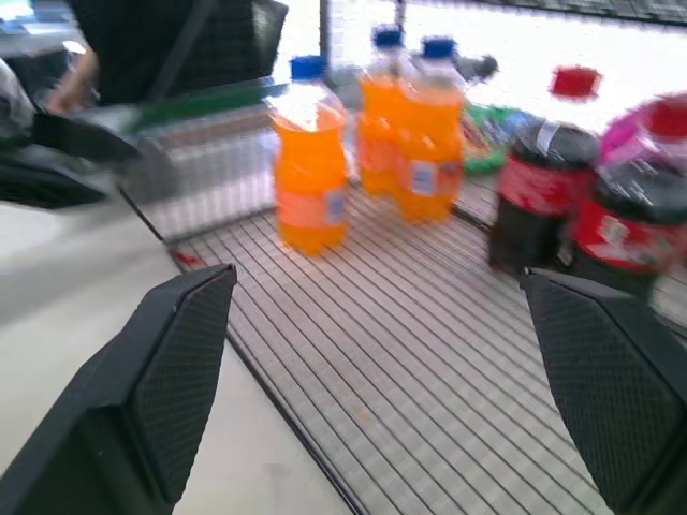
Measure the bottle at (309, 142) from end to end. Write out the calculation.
Actual span ≈ 15.5 cm
Edge pixels: (304, 57), (317, 252)
Span in the image = sqrt((317 - 304)^2 + (252 - 57)^2) = 195 px
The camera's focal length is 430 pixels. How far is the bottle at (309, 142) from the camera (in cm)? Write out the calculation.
Distance from the camera = focal length * actual span / span in the image = 430 * 15.5 / 195 = 34.2 cm
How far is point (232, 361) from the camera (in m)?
0.278
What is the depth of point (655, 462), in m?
0.060
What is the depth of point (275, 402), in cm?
25.1
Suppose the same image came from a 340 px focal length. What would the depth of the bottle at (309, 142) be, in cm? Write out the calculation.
Distance from the camera = focal length * actual span / span in the image = 340 * 15.5 / 195 = 27.0 cm
